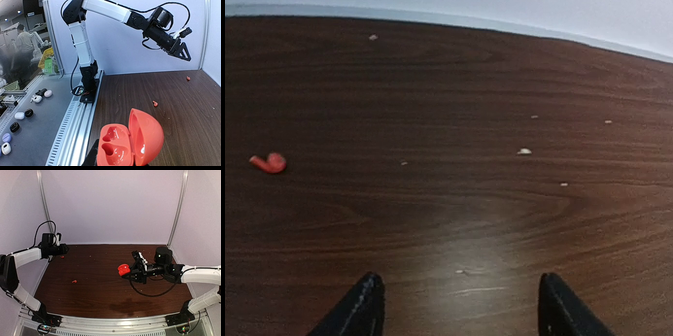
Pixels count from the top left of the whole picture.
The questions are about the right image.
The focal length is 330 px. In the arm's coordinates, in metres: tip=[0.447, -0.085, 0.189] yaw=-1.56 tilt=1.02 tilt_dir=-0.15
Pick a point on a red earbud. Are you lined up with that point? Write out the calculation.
Red earbud: pixel (268, 162)
Where the gripper would land if lowered vertically: (406, 300)
Error right in the image ≈ -0.132 m
Error up in the image ≈ 0.100 m
Image right, in the arm's axes = (cos(yaw), sin(yaw)) = (cos(-1.56), sin(-1.56)) = (0.011, -1.000)
Image up, in the arm's axes = (-sin(yaw), cos(yaw)) = (1.000, 0.011)
Move = error right × image right + error up × image up = -0.132 × (0.011, -1.000) + 0.100 × (1.000, 0.011) = (0.099, 0.133) m
Goal = tip + move = (0.447, -0.085) + (0.099, 0.133) = (0.546, 0.048) m
Distance to move = √(0.099² + 0.133²) = 0.166 m
Lined up (within 0.02 m)? 0.166 ≥ 0.02, so no
